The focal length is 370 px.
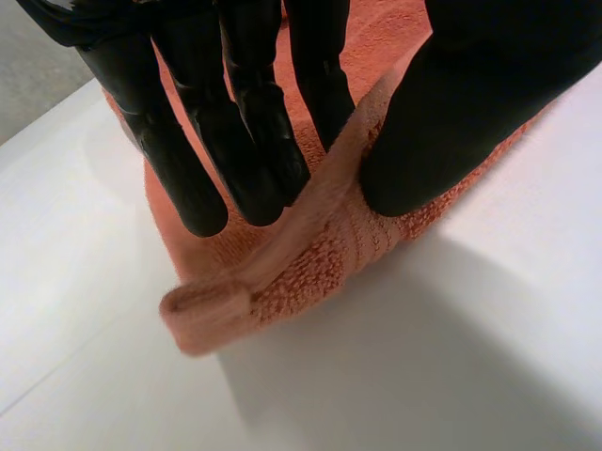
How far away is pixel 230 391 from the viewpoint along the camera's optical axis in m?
0.161

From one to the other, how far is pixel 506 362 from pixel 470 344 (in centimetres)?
1.3

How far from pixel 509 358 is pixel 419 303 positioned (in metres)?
0.038

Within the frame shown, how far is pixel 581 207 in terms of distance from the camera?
0.160m

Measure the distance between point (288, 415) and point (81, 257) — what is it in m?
0.174

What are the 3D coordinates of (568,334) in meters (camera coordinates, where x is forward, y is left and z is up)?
(0.137, -0.100, -0.039)

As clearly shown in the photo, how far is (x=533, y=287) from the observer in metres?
0.148

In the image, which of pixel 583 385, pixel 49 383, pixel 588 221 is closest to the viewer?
pixel 583 385

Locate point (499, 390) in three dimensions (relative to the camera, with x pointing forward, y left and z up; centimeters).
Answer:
(13.3, -7.2, -5.9)

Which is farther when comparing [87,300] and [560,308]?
[87,300]

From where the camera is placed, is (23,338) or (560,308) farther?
(23,338)

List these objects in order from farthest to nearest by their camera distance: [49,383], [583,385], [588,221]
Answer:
[49,383] > [588,221] > [583,385]

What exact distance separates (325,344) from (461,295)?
0.200 feet

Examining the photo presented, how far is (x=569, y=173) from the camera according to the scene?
17.0 cm

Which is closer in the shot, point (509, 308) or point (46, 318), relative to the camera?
point (509, 308)

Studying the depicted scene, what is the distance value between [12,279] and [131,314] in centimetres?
11.2

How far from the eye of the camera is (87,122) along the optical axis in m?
0.411

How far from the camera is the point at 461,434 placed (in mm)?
129

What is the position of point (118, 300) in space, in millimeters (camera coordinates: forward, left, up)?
(209, 104, -41)

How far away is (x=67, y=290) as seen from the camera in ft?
0.738

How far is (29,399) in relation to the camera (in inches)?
7.41

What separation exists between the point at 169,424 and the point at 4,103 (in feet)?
1.985

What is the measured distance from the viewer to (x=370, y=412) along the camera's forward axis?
5.55 inches
